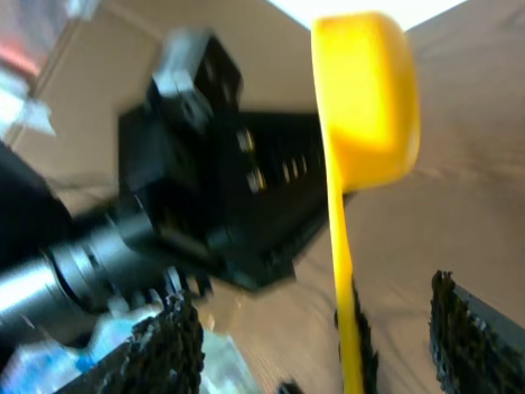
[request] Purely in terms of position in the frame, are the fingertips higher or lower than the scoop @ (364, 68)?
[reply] lower
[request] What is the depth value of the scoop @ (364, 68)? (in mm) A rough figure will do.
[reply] approximately 101 mm
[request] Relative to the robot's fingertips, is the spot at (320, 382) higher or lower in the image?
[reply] lower
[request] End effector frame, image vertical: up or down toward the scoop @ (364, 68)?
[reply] up
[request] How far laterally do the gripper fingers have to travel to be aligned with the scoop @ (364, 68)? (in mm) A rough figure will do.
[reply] 17 mm right
